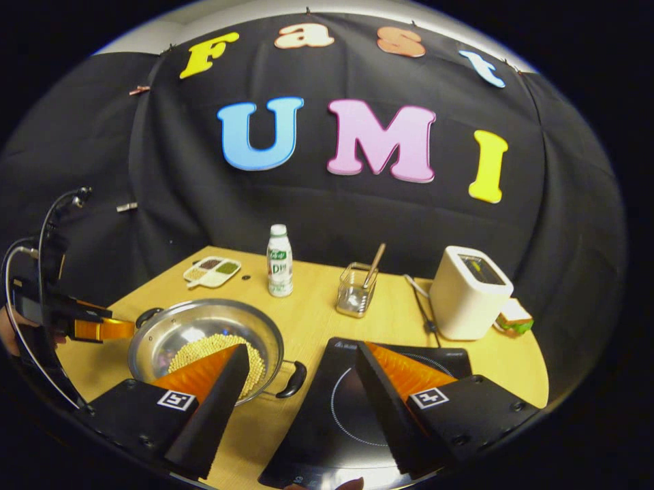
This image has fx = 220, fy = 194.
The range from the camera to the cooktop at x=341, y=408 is 0.21 meters.
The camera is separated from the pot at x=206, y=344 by 0.32 meters.
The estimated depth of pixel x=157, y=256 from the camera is 0.79 meters.
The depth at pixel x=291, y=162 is 0.72 meters.
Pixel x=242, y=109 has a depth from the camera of 0.63 meters.
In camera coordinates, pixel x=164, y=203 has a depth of 0.72 meters.
